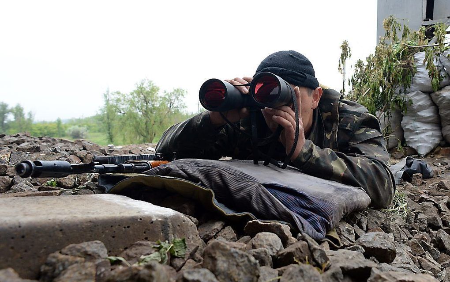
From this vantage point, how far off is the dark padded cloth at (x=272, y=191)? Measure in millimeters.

Around 1136 mm

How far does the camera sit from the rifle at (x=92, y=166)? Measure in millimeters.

Around 1170 mm

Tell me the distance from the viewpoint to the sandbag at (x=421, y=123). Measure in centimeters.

Around 344.2 cm

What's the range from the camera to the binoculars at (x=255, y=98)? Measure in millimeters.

Around 1230 mm

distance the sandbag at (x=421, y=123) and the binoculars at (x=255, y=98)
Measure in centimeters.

Around 250.0 cm

